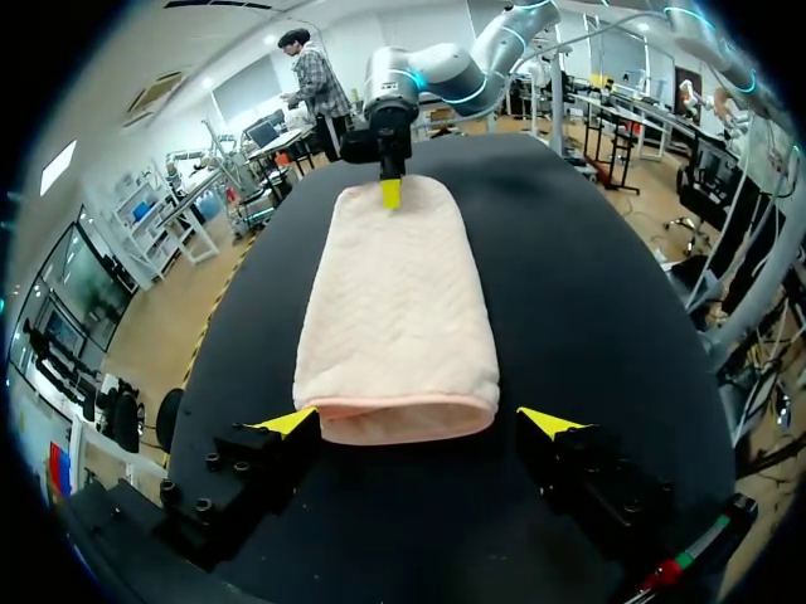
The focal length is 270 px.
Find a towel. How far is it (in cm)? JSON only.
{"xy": [397, 316], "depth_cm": 22.9}
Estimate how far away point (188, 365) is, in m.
1.305
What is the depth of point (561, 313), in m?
0.235
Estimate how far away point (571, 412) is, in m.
0.179
